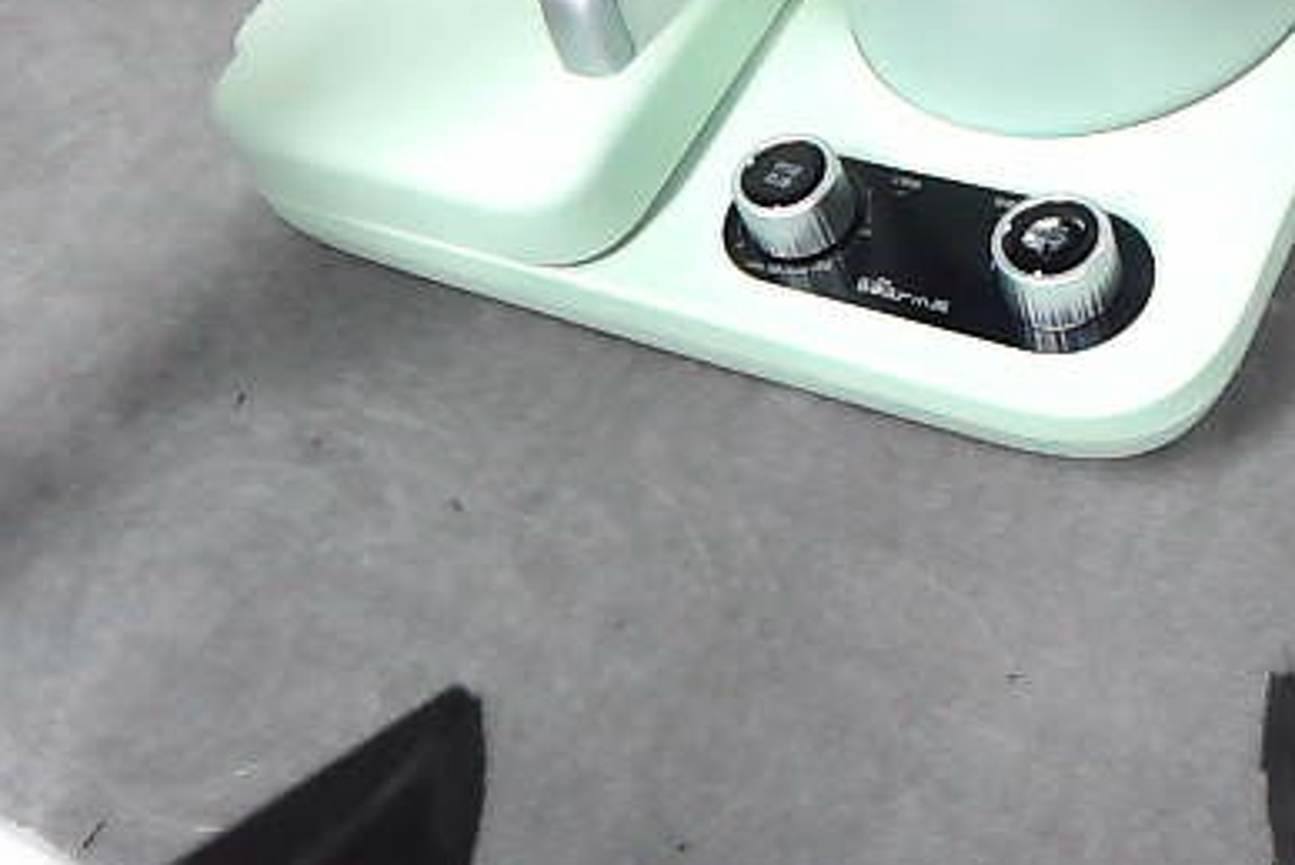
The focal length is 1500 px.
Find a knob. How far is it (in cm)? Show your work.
Pixel: (796, 195)
Edge pixels: (769, 145), (823, 252)
Span in the image = √((823 - 769)² + (252 - 145)²) = 120 px
Real span ≈ 3.6 cm
Distance = focal length · real span / span in the image = 1500 · 3.6 / 120 = 45.0 cm
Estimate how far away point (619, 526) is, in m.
0.47
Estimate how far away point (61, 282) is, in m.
0.61
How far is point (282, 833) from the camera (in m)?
0.10
